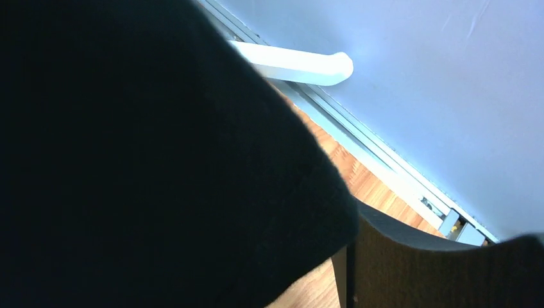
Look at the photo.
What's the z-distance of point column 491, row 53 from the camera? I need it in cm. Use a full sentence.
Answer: In this image, the depth of point column 491, row 53 is roughly 21.6 cm.
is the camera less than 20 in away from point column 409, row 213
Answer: Yes.
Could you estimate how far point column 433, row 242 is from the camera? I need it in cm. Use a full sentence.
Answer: Point column 433, row 242 appears at a camera distance of 7.2 cm.
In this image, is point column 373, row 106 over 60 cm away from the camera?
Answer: No.
